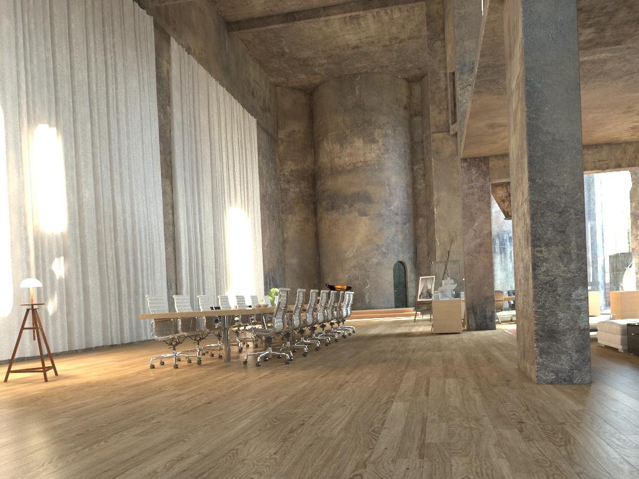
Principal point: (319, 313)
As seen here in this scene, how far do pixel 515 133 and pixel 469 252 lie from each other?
279 inches

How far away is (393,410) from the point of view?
3966 millimetres

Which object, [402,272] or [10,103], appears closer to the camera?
[10,103]

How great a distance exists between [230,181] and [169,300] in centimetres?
639

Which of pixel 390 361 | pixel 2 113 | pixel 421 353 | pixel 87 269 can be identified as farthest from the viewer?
pixel 87 269

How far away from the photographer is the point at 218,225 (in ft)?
61.4

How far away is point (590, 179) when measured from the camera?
2736 cm

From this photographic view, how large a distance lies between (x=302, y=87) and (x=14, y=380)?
24.0 metres

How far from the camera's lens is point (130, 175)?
43.7 feet

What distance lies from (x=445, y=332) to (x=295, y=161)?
1829 centimetres

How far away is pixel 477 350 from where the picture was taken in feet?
26.1

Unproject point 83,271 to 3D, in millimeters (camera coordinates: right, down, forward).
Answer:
(-4936, -878, 11459)

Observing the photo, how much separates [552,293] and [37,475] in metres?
4.07

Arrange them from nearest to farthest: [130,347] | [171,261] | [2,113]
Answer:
1. [2,113]
2. [130,347]
3. [171,261]

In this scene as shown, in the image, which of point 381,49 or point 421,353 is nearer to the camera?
point 421,353

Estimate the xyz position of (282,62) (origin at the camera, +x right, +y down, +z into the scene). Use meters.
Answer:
(-1.62, -11.20, 24.41)

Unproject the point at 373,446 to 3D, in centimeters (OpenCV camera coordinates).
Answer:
(30, 73, 302)

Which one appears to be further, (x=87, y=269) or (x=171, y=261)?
(x=171, y=261)

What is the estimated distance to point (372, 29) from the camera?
21.8 metres

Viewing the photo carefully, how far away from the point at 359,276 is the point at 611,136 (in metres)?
15.8

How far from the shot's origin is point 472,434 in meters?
3.17

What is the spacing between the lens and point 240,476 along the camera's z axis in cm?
259

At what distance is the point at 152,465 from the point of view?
2.85 metres
